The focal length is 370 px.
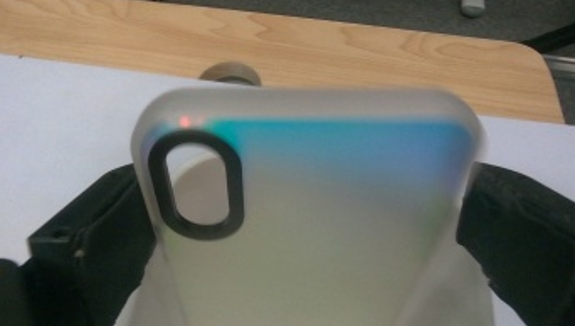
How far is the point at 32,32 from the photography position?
0.982 feet

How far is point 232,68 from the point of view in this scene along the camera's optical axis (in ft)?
0.93

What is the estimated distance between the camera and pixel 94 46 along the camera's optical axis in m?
0.29

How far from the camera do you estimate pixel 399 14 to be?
4.083 feet

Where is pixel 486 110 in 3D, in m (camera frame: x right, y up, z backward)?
(0.147, 0.039, -0.275)

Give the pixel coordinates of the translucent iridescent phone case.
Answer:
(311, 237)

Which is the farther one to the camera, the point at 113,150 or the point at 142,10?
the point at 142,10

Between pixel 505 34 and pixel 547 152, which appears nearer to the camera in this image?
pixel 547 152

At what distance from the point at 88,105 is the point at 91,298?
0.702 ft

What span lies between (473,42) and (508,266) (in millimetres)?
287

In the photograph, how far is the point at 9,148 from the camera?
0.22m

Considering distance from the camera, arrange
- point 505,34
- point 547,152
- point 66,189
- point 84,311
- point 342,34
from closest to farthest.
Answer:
1. point 84,311
2. point 66,189
3. point 547,152
4. point 342,34
5. point 505,34

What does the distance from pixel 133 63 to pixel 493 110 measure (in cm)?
28.0

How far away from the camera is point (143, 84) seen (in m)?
0.25

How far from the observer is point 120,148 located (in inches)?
8.95

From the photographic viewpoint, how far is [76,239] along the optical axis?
0.199ft

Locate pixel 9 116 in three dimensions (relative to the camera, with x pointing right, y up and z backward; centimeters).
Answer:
(-18.6, 3.1, -23.5)

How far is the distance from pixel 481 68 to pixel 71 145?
30.7cm
